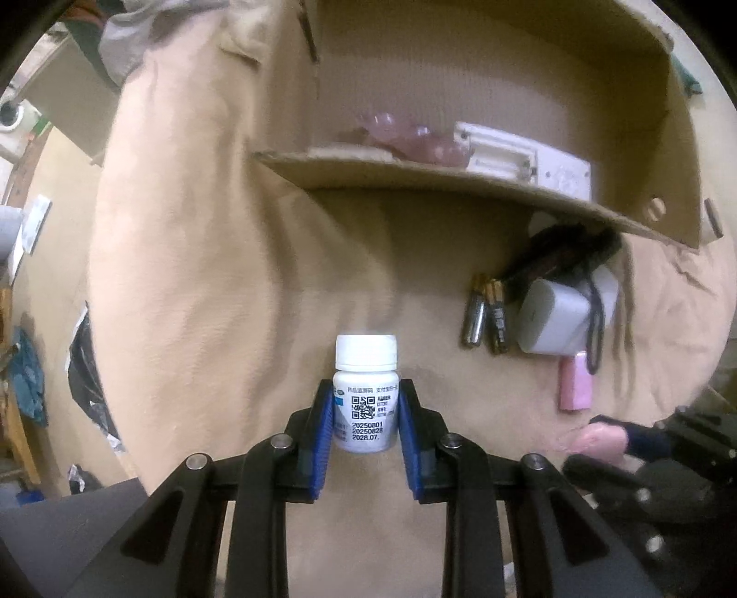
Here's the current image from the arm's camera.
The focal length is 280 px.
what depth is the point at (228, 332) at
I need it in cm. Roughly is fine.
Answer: 14 cm
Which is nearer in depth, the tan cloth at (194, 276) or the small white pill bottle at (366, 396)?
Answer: the small white pill bottle
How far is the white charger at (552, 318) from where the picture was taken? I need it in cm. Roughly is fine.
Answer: 13 cm
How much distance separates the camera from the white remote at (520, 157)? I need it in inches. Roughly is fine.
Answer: 6 in
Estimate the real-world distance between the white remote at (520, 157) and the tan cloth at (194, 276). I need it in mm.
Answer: 215 mm
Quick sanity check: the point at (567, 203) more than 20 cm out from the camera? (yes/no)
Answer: no
